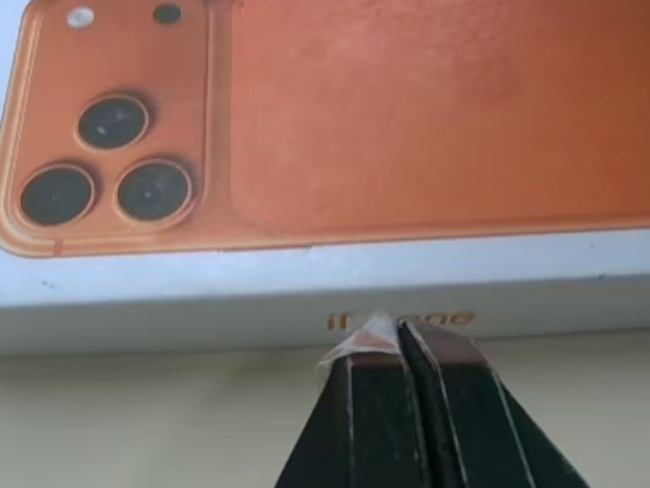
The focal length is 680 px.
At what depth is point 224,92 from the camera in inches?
5.76

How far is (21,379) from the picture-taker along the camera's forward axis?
14.9cm

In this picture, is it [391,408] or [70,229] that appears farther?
[70,229]

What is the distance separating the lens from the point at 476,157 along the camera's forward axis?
0.137 meters

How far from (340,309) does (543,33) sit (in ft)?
0.255

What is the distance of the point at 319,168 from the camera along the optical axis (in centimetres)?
13.7

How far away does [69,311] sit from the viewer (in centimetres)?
13.0

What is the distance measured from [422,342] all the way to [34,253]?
0.086m

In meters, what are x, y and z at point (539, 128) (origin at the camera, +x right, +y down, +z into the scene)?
(0.044, -0.024, 0.140)

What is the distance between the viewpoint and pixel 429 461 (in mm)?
64

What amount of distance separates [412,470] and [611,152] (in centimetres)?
9.9

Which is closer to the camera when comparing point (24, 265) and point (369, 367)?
point (369, 367)

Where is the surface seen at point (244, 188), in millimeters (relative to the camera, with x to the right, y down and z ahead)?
(-16, -11, 136)

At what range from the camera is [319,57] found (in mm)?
150

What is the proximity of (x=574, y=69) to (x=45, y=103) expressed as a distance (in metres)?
0.114

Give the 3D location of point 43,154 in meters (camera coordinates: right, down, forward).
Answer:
(-0.059, -0.019, 0.142)

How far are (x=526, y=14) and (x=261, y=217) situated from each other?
77 millimetres

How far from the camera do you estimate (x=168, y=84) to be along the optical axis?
148 millimetres

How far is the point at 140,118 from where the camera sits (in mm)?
144

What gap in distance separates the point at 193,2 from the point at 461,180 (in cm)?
7.5
